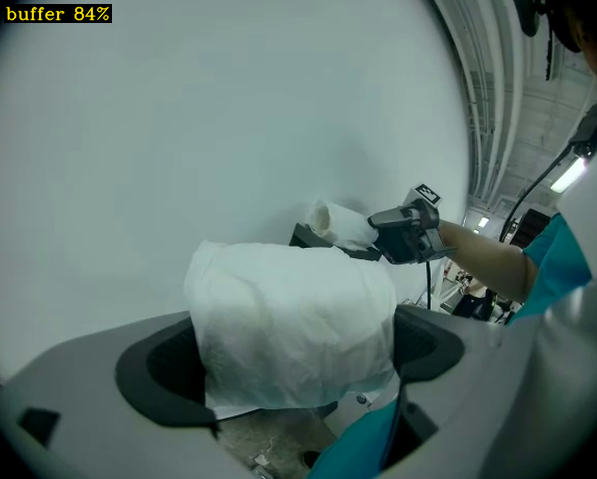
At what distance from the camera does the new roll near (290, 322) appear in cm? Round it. around 8 centimeters
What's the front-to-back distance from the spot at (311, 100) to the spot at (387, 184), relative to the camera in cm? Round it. around 19 centimeters
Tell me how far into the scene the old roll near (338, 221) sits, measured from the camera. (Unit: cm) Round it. around 22 centimeters
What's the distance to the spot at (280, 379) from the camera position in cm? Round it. around 7 centimeters
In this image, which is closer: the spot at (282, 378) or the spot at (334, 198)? the spot at (282, 378)
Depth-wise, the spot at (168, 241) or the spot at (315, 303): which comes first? the spot at (315, 303)
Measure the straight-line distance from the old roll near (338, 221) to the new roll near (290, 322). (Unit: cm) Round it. around 17 centimeters
